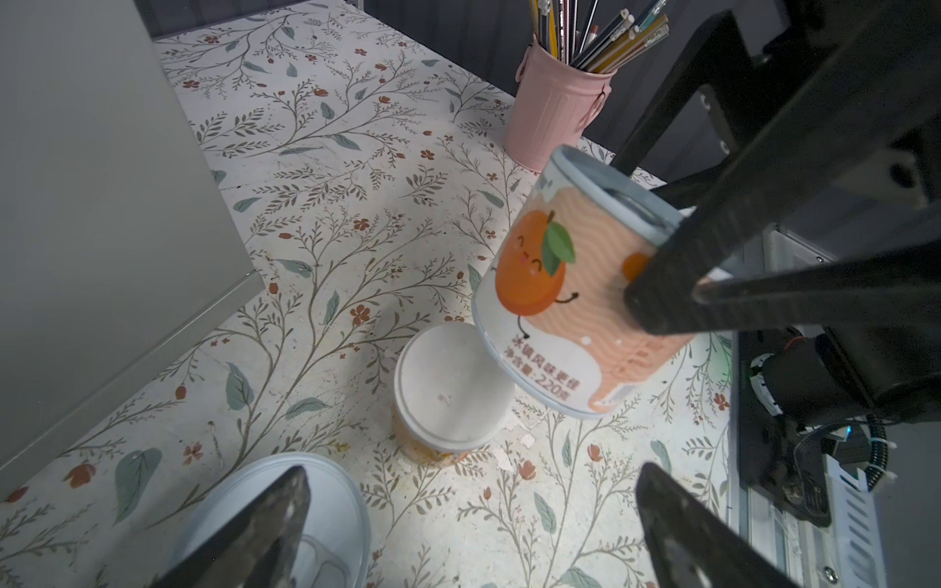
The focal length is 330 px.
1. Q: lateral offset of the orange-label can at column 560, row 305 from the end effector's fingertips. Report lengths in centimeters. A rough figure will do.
3 centimetres right
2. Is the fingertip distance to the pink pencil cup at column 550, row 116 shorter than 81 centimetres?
yes
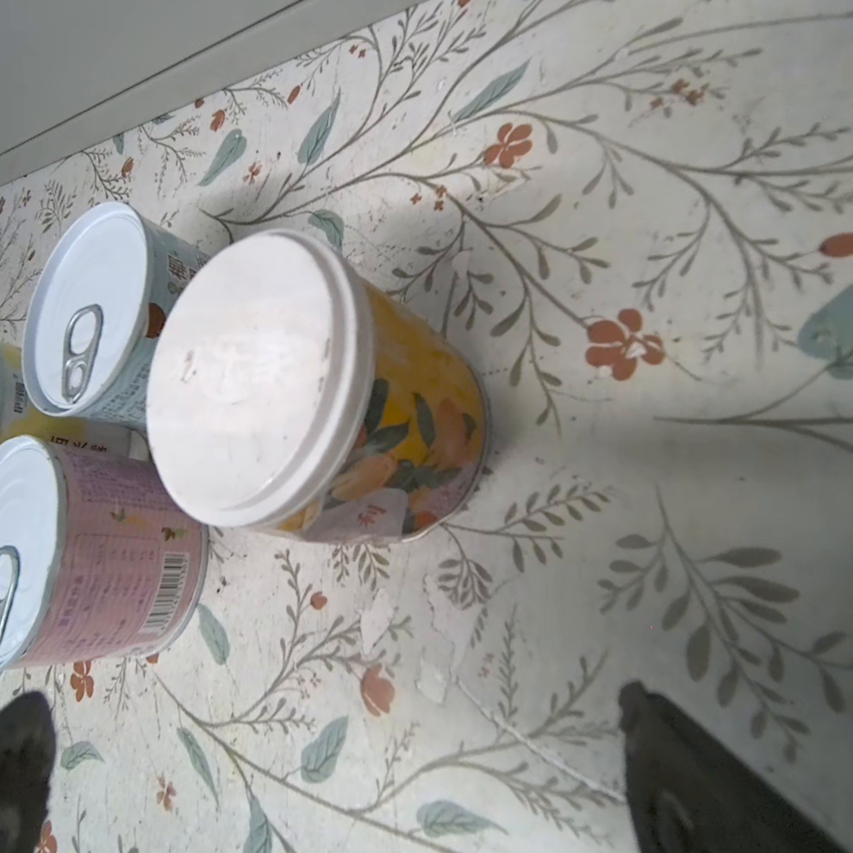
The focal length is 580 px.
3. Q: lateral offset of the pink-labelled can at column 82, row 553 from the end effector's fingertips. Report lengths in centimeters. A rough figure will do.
8 centimetres left
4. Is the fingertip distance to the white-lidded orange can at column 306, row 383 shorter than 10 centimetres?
yes
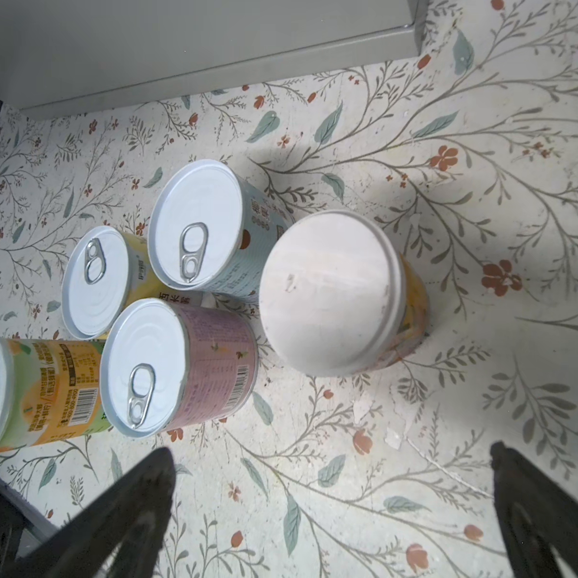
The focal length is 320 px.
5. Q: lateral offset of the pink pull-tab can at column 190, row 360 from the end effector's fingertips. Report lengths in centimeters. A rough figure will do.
8 centimetres left
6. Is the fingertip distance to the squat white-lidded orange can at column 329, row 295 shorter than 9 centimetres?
yes
